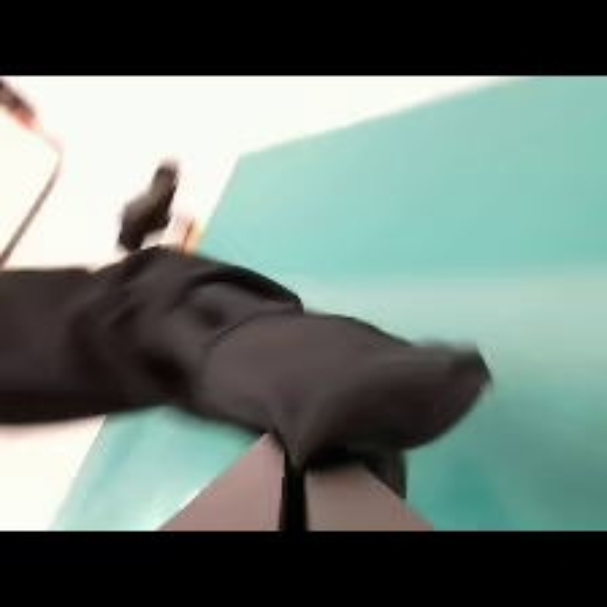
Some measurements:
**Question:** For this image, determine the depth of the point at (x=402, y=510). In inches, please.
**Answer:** 4 in

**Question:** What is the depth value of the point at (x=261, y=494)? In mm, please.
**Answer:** 119 mm

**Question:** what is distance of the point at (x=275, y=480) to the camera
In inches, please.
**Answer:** 5 in

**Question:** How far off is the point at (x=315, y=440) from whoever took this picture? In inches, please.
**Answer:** 5 in

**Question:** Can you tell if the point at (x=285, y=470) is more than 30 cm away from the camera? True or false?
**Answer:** false

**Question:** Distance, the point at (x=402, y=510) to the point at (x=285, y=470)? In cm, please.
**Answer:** 4 cm

